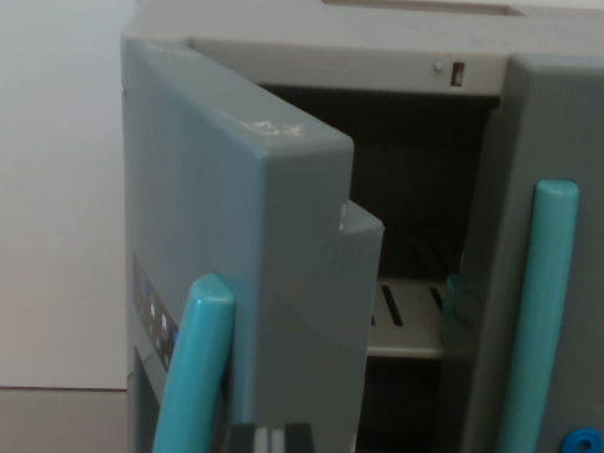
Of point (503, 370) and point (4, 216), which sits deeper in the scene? point (4, 216)
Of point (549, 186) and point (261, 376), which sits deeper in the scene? point (549, 186)
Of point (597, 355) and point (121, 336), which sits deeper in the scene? point (121, 336)
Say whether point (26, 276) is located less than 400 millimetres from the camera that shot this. nope
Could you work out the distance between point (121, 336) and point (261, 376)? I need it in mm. 396 millimetres
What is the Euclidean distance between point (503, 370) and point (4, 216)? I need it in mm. 386 millimetres
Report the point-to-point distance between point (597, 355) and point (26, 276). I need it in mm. 415 millimetres
